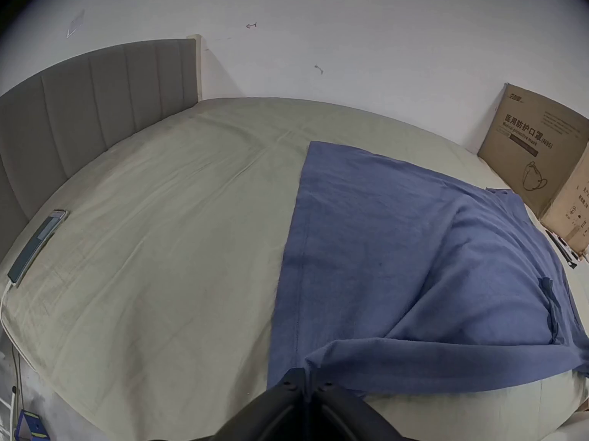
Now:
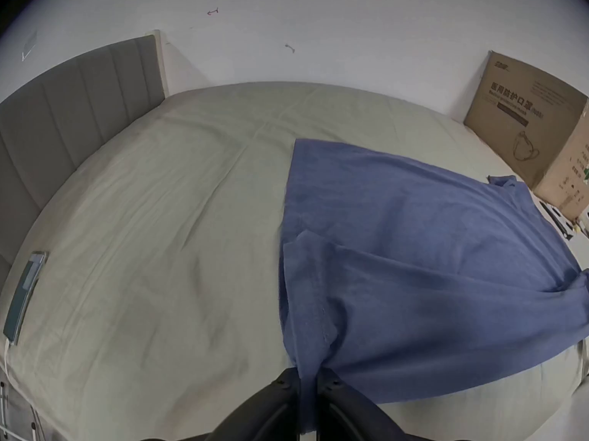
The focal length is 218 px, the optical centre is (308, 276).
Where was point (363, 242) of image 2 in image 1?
[365, 230]
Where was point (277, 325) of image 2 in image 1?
[274, 285]
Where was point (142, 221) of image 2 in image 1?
[165, 192]
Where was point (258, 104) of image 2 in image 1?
[284, 116]
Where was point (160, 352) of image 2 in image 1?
[158, 297]
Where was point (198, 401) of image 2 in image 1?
[182, 345]
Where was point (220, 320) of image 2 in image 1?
[221, 275]
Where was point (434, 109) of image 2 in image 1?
[450, 139]
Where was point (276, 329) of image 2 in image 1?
[272, 289]
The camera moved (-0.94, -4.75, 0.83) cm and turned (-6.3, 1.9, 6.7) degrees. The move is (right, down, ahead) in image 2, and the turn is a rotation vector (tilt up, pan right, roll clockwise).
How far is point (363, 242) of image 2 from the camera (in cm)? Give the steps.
Same point in image 1: (365, 230)
Lens distortion: small
With the camera's turn undone = (365, 230) rotated by (6.3, -1.9, -6.7) degrees = (352, 199)
Disparity in y = 199 − 242 = -43 px
Pixels from centre = 199 − 276 = -77 px
Depth = (focal length × move down − pixels from centre × move ahead) / disparity = (218 × (-4.75) − (-77) × 0.83) / (-43) = (-1035.5 − (-63.91)) / (-43) = -971.59 / (-43) = 22.6 cm
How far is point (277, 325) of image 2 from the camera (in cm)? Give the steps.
Same point in image 1: (274, 285)
Lens distortion: small
With the camera's turn undone = (274, 285) rotated by (6.3, -1.9, -6.7) degrees = (266, 265)
Disparity in y = 265 − 325 = -60 px
Pixels from centre = 265 − 276 = -11 px
Depth = (focal length × move down − pixels from centre × move ahead) / disparity = (218 × (-4.75) − (-11) × 0.83) / (-60) = (-1035.5 − (-9.13)) / (-60) = -1026.37 / (-60) = 17.1 cm
